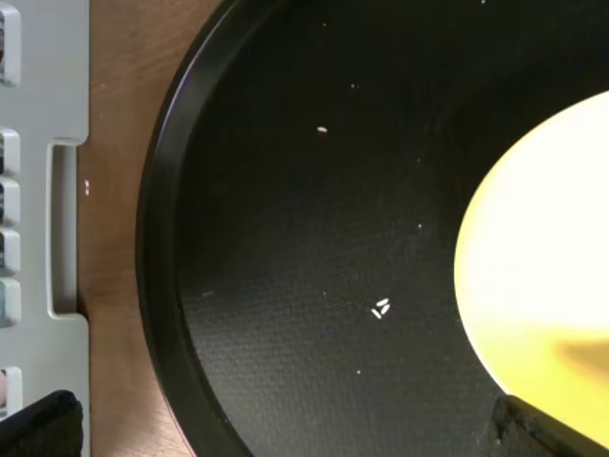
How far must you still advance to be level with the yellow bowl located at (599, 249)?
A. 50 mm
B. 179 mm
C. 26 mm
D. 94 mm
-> D
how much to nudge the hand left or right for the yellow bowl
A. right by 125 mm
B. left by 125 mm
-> A
